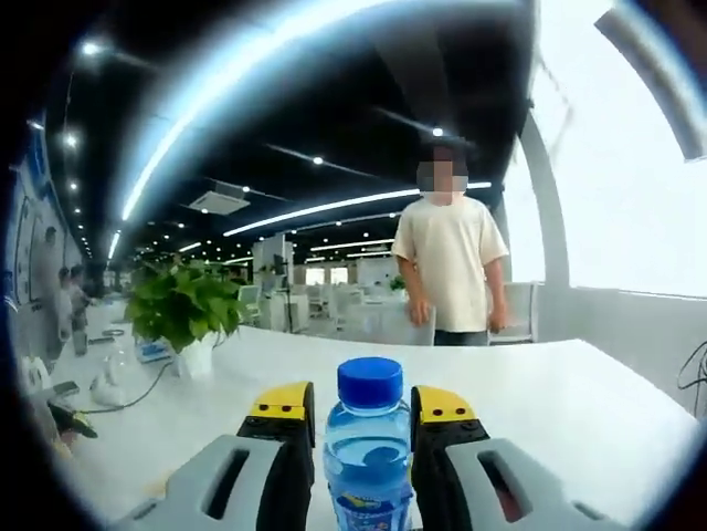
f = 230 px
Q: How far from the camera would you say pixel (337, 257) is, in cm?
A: 522.2 cm.
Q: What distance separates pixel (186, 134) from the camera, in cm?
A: 191.7 cm.
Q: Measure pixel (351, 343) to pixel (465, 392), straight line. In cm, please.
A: 60.7 cm.
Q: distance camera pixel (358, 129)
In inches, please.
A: 100.4 in.
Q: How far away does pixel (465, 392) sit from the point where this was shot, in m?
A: 0.451 m.
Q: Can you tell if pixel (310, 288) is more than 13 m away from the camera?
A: Nope.
